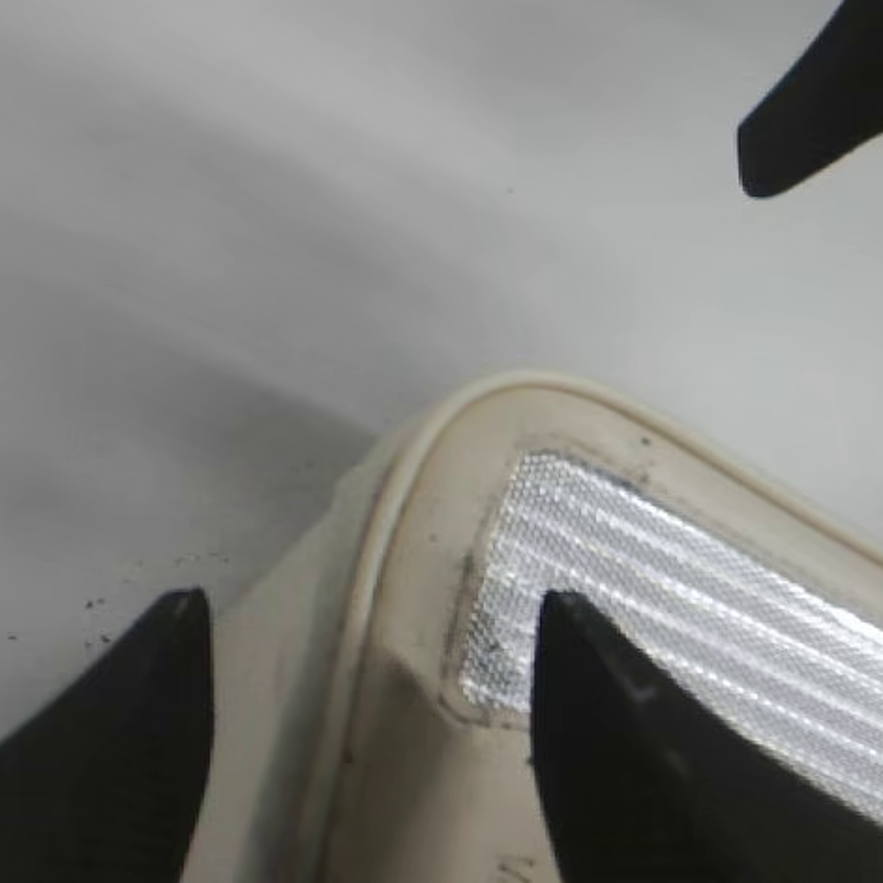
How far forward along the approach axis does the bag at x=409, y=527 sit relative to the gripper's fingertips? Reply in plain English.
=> The gripper's remaining advance to be level with the bag at x=409, y=527 is 0.030 m.
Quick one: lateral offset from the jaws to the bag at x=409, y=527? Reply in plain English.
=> The off-center distance of the bag at x=409, y=527 from the gripper centerline is 0.006 m right.
